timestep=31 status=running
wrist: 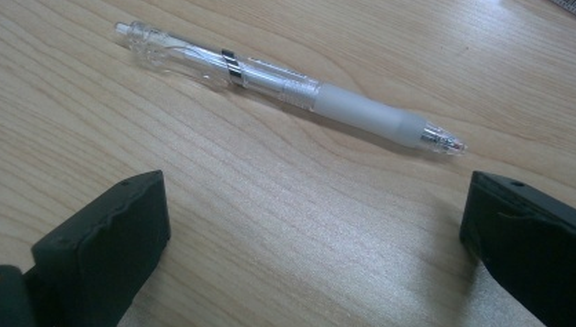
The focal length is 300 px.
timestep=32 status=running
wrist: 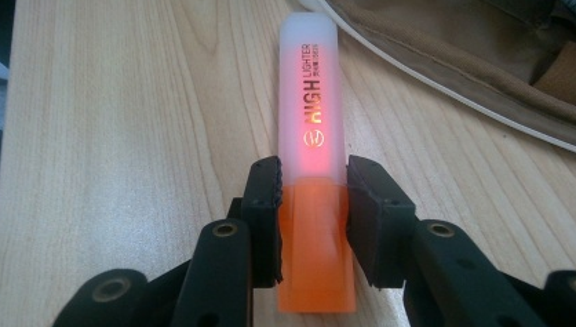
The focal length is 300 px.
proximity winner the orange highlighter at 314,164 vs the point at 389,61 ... The orange highlighter at 314,164
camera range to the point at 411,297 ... 6.6 cm
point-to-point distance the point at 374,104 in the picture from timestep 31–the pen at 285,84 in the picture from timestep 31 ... 3.4 cm
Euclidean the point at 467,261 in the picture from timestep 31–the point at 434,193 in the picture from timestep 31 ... 2.3 cm
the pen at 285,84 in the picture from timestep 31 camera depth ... 11.4 cm
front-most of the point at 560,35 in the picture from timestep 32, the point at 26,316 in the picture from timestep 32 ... The point at 26,316 in the picture from timestep 32
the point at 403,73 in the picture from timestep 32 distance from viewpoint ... 13.4 cm
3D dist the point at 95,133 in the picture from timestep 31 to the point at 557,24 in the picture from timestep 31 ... 20.9 cm
